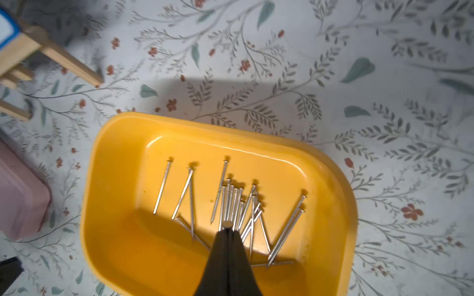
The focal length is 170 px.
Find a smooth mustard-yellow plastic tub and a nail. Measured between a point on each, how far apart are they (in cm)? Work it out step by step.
Smooth mustard-yellow plastic tub: at (144, 256), depth ≈ 20.0 cm
Nail: at (168, 161), depth ≈ 22.0 cm
Gap across the image ≈ 10.7 cm
Depth gap = 22.0 − 20.0 = 2.0 cm
Distance = √(gap across the image² + depth gap²) = √(10.7² + 2.0²) = 10.9 cm
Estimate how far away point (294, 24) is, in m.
0.19
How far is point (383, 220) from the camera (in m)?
0.16
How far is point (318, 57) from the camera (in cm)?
18.3
